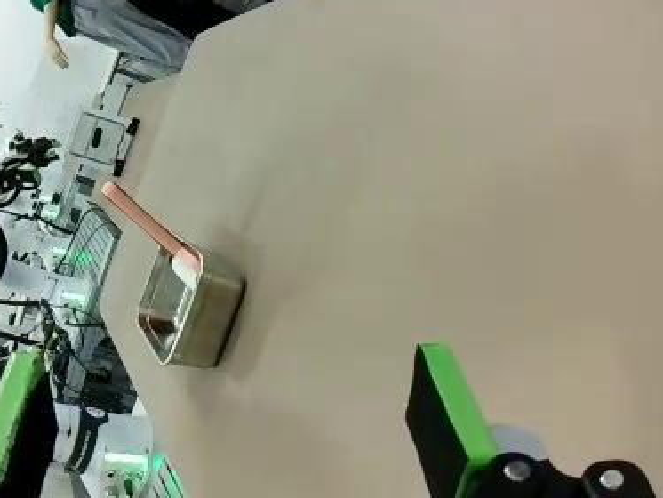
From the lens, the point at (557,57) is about 384 millimeters away.
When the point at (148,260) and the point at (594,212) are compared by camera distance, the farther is the point at (148,260).
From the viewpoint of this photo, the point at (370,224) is 512 millimeters away.
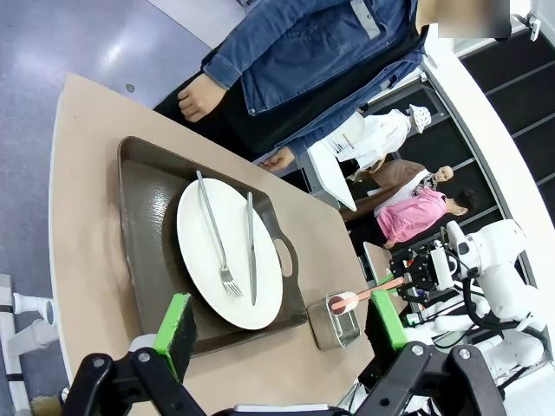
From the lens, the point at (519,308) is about 510 millimeters away.
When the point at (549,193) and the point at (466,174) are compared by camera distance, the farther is the point at (466,174).
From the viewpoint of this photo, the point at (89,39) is 1480 millimeters away.
